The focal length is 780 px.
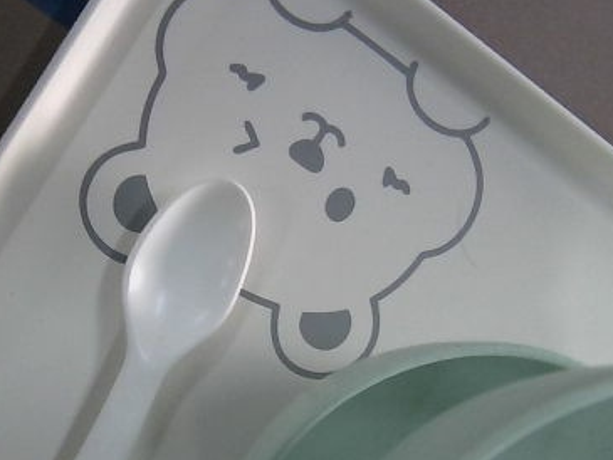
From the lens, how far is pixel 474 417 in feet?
0.573

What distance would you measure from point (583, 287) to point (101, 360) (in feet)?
0.516

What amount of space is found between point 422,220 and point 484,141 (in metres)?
0.031

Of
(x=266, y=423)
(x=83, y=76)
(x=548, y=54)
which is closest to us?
(x=83, y=76)

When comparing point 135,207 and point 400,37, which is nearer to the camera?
point 135,207

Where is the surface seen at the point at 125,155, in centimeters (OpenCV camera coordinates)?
(-5.1, -2.1, 21.8)

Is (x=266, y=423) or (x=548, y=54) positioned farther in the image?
(x=548, y=54)

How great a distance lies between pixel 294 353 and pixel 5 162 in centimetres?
10.0

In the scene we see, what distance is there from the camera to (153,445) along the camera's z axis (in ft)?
0.735

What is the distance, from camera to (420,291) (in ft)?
0.815

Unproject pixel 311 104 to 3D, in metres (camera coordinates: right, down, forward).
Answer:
(0.001, -0.037, 0.235)

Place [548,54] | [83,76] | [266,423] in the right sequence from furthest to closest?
[548,54], [266,423], [83,76]

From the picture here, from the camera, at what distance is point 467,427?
17.0 centimetres

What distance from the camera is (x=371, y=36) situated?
23.9 centimetres

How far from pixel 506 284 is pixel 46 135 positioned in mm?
149

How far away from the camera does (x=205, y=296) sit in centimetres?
22.1

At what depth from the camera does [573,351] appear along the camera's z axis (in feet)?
0.874

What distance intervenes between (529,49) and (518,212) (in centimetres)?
5.1

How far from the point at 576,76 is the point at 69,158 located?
161 millimetres

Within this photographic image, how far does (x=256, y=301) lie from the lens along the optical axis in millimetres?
232

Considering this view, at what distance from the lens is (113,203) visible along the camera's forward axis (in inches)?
8.58

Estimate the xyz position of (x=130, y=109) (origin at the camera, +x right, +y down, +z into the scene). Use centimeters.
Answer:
(-4.9, -3.4, 21.8)

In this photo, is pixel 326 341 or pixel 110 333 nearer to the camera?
pixel 110 333
